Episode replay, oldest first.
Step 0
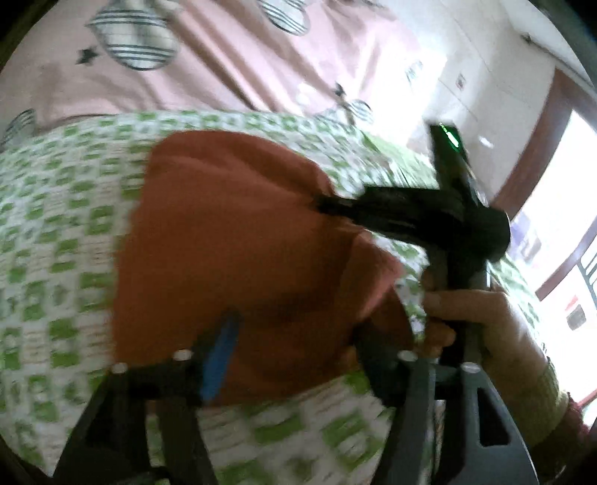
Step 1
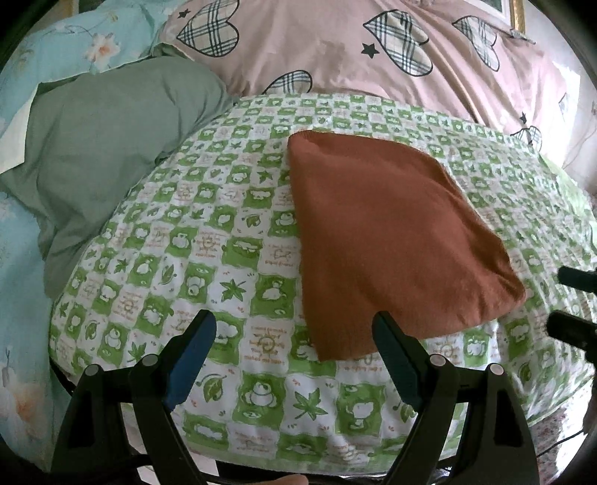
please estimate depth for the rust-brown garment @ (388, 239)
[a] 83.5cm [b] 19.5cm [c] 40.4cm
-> [b]
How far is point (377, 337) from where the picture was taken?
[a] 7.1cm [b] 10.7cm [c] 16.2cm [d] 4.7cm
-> [b]
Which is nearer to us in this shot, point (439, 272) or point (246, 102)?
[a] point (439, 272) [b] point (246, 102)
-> [a]
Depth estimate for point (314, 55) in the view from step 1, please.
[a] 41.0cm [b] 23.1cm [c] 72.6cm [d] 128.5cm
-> [a]
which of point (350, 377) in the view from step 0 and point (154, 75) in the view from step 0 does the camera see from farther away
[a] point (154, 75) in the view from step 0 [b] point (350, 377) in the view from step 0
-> [a]
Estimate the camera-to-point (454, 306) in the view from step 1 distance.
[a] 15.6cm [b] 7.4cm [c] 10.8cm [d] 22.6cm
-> [a]
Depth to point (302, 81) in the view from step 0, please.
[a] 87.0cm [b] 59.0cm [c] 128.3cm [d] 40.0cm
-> [d]
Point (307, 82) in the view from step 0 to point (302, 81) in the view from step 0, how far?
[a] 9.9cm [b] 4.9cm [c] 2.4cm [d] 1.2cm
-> [d]
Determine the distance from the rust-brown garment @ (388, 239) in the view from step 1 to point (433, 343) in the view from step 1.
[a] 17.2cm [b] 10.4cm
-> [b]
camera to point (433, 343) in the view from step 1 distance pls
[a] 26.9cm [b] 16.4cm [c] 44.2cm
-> [b]
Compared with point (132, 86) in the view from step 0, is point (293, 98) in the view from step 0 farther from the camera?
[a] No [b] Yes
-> [b]
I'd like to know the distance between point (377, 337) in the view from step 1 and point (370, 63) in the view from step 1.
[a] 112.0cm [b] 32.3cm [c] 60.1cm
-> [c]
